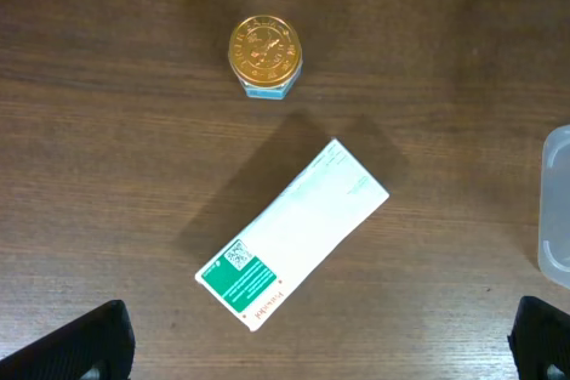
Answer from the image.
What's the minimum gripper opening that fits around the gold lid? Use a full sentence.
To grasp the gold lid, the gripper must open about 3.9 cm.
